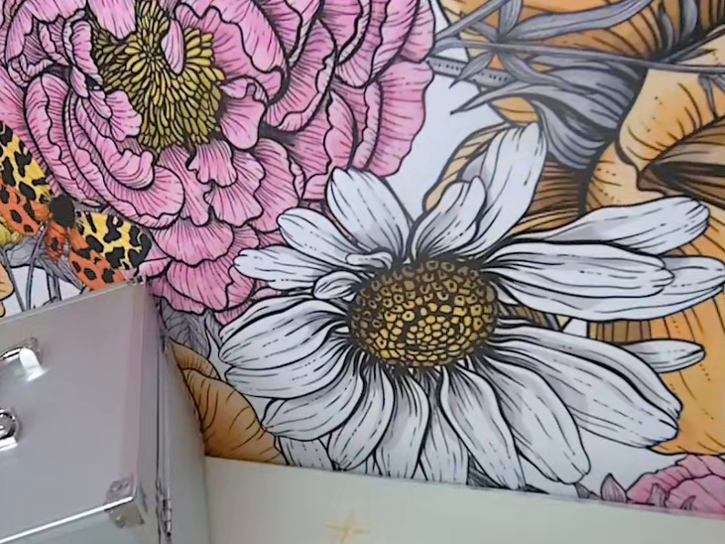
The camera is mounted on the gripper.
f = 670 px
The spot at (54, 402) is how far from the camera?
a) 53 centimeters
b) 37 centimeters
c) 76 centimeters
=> b)
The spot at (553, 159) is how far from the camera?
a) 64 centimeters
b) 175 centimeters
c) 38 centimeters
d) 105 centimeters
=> c)
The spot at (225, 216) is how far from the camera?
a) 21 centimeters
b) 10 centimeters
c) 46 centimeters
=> c)
